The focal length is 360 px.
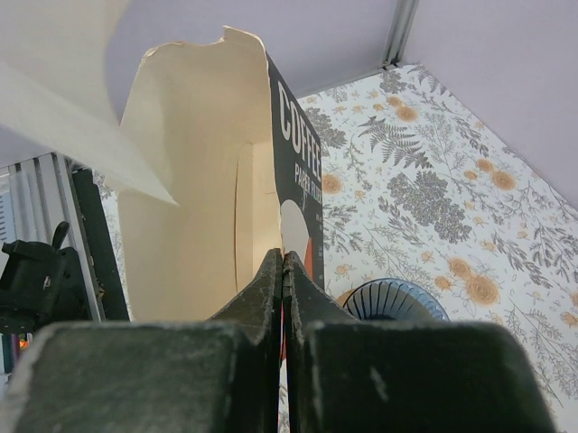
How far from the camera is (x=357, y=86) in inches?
29.04

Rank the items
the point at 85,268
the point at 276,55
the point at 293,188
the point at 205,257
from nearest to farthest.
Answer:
the point at 293,188 → the point at 205,257 → the point at 85,268 → the point at 276,55

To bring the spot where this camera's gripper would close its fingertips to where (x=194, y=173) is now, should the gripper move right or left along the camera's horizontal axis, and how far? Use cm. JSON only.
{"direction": "left", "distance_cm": 4.9}

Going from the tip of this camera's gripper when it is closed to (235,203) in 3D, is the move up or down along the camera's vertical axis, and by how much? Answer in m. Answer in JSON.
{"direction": "up", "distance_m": 0.026}

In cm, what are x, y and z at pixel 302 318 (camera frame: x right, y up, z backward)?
(0.3, -2.3, -8.0)

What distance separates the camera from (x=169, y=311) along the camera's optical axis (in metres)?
0.165

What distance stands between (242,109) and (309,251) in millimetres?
86

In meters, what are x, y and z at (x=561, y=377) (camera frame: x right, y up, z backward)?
(0.348, -0.203, -0.445)

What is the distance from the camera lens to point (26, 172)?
0.603 metres

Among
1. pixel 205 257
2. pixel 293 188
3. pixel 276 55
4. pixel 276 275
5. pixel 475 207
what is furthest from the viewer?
pixel 276 55

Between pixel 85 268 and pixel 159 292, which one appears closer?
pixel 159 292

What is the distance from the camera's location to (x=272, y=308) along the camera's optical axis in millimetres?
87

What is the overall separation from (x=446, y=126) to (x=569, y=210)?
24.9 centimetres

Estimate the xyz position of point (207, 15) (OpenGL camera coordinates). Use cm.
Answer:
(-13.0, 32.7, -56.8)

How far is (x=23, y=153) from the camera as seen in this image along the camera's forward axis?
0.608 m

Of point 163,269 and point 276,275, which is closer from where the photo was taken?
point 276,275

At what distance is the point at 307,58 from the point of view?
72.7 cm

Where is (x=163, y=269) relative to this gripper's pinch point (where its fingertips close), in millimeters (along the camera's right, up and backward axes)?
(-58, -7, -21)

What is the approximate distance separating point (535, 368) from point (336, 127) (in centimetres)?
48.4

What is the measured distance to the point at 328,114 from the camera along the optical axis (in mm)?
692

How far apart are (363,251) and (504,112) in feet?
1.262

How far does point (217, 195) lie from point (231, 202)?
1.2 cm

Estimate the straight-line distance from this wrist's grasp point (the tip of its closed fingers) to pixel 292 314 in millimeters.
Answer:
66

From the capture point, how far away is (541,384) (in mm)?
440

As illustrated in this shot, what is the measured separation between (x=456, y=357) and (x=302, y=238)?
13.7cm

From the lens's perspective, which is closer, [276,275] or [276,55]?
[276,275]

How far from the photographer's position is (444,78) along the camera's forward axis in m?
0.734
